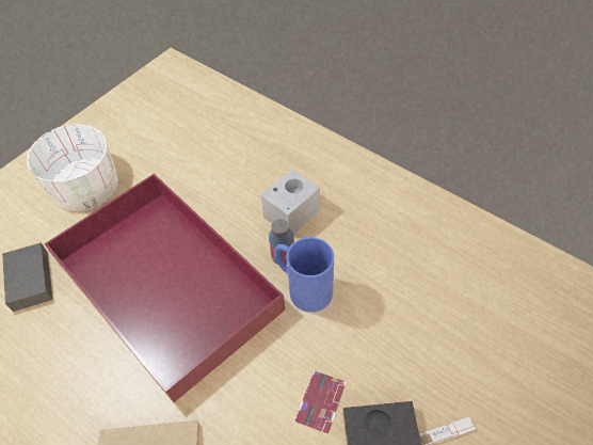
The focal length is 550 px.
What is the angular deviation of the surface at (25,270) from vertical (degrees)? 90
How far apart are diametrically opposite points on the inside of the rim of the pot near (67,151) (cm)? 14.2
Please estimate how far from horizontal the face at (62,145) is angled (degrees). 86
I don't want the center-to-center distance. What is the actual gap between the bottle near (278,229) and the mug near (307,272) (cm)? 1.2
